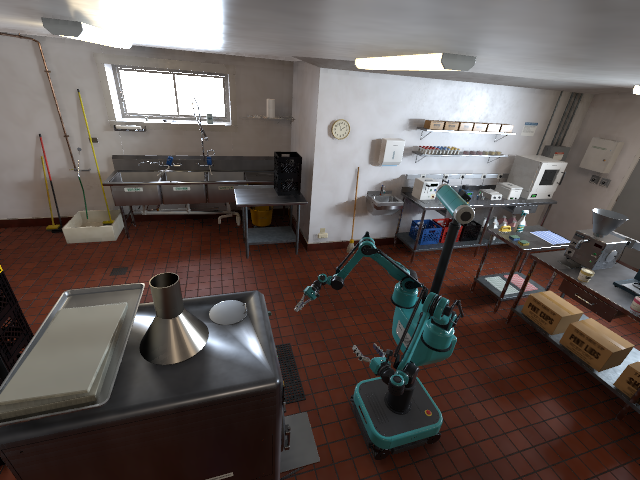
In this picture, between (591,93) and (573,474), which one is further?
(591,93)

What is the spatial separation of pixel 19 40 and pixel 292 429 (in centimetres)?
524.8

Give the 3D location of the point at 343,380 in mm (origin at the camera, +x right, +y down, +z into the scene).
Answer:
(204, 1220, 2692)

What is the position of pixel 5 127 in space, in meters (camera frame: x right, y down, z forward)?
(-4.095, -1.465, 4.037)

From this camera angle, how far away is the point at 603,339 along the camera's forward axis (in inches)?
106.75

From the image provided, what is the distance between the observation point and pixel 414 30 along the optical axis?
116.0cm

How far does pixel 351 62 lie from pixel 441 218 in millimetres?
2881

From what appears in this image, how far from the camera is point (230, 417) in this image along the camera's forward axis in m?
1.197

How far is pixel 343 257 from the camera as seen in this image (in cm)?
455.4

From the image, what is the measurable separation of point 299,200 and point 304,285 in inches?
44.35

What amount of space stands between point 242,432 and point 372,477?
1295 millimetres

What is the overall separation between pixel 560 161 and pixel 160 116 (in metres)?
6.061

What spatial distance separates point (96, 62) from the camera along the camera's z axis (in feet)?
13.064

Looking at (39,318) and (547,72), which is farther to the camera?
(39,318)

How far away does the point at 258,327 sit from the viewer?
143.7cm

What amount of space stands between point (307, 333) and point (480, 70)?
3.132m

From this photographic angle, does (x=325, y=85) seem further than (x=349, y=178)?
No

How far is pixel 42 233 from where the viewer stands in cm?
449.4

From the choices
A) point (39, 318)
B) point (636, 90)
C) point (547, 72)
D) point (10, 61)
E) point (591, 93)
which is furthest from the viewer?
point (591, 93)

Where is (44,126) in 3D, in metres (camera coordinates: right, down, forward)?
(-3.686, -1.519, 4.149)

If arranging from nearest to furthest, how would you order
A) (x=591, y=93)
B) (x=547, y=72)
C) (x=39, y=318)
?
1. (x=547, y=72)
2. (x=39, y=318)
3. (x=591, y=93)

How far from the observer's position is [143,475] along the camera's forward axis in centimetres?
120.8

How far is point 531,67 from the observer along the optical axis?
7.397 feet
